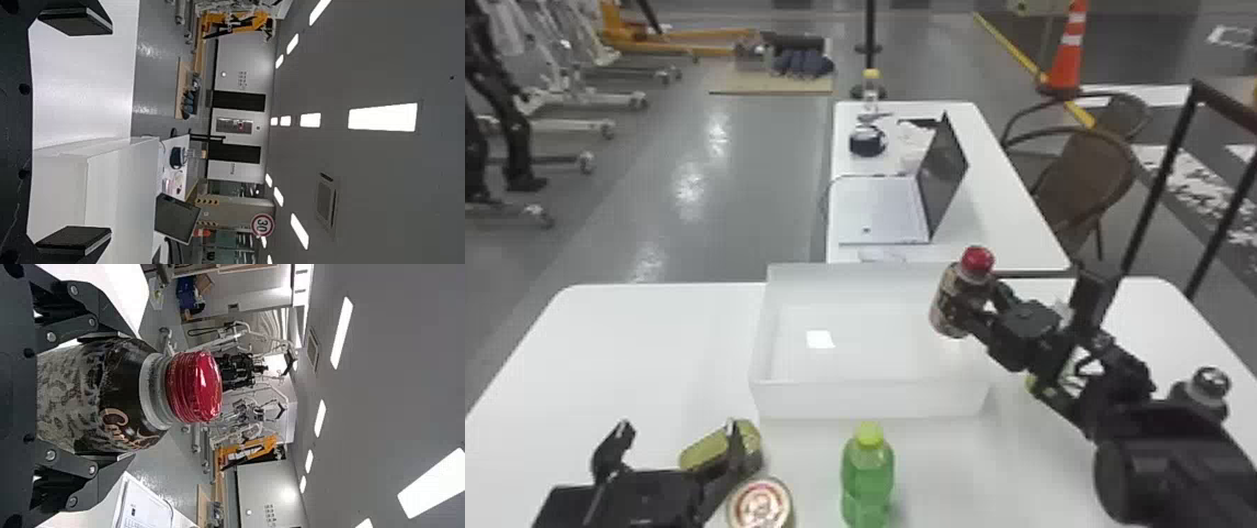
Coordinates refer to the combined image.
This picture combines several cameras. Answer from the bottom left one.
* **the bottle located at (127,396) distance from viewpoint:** 123 mm
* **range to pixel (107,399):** 124 mm
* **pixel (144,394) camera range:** 124 mm
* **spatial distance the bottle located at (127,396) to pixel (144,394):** 9 mm
